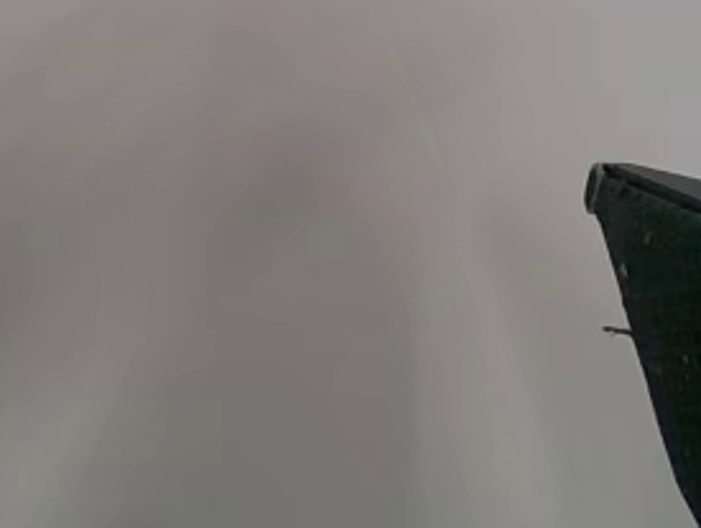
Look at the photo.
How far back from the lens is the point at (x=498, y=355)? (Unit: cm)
13.4 cm
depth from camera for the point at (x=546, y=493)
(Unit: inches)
4.9 in
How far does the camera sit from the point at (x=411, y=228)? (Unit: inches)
5.7 in
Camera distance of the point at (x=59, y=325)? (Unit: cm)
12.3 cm
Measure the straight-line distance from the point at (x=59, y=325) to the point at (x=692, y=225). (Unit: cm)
7.3 cm
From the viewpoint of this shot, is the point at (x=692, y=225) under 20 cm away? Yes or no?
yes
